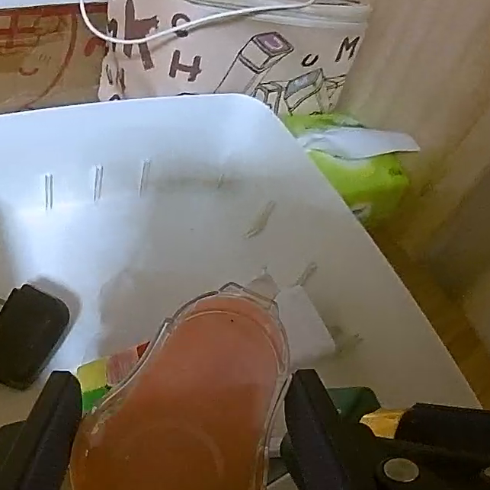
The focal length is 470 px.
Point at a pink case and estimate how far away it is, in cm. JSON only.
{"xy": [179, 430], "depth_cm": 10.3}
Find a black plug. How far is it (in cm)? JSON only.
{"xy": [24, 337], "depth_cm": 25.0}
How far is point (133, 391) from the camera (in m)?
0.11
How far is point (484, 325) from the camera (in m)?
0.35
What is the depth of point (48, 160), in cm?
30.5
